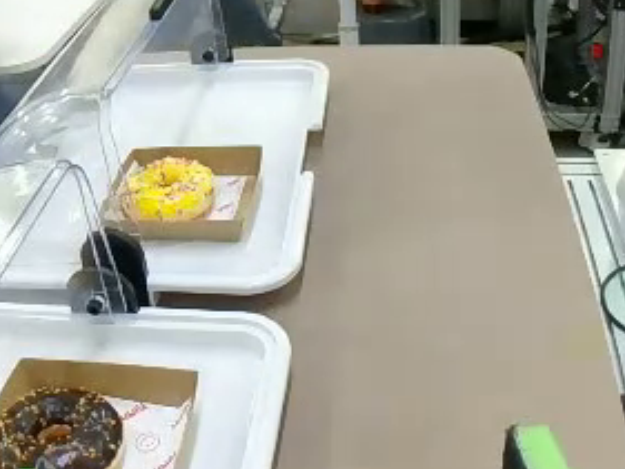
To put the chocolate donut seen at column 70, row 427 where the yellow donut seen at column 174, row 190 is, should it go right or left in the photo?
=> right
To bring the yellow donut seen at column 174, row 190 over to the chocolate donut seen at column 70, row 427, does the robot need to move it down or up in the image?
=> down
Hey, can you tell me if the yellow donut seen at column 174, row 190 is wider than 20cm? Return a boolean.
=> false
